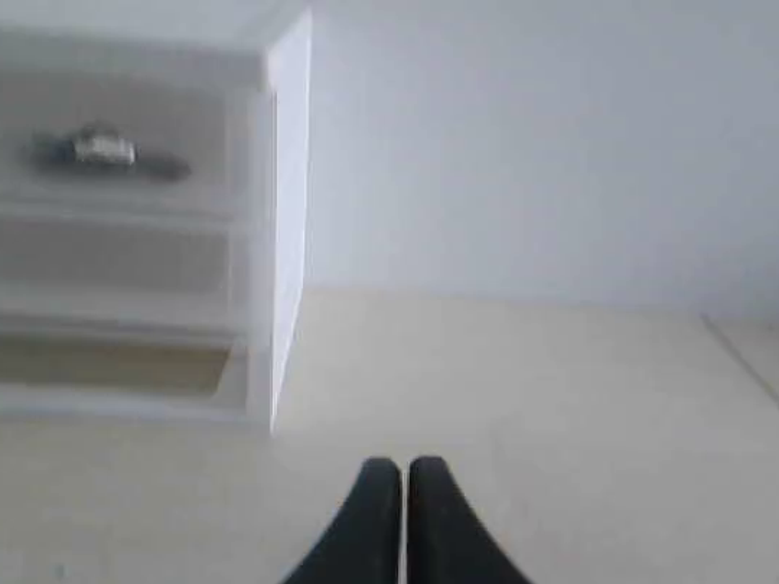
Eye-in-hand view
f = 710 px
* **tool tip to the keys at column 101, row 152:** 34.9cm
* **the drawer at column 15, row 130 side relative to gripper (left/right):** left
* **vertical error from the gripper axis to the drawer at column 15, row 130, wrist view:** 3.1cm up
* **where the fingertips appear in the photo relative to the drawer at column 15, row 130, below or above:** below
